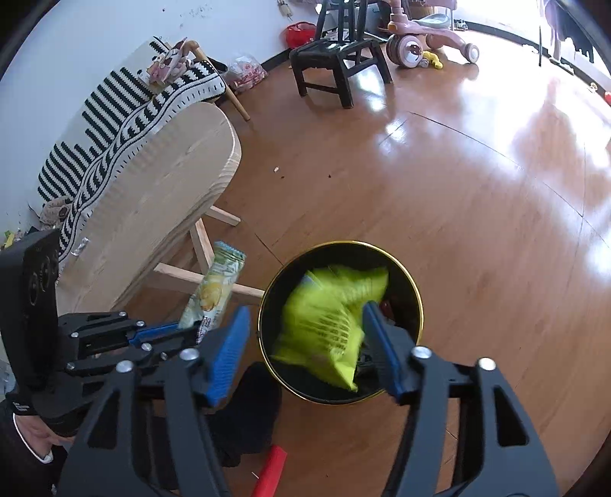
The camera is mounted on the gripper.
**At what distance from the camera does the spot at pixel column 479, row 210 appear? [mm] Format: JSON**
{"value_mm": 541}

**At what distance from the camera does the spot at pixel column 172, row 312 appear? [mm] Format: JSON**
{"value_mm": 771}

**At what distance from the camera does the spot at pixel column 467, row 124 appear? [mm] Format: JSON**
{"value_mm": 676}

**At what distance from the camera does the spot at pixel column 375, row 150 appear? [mm] Format: JSON**
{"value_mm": 770}

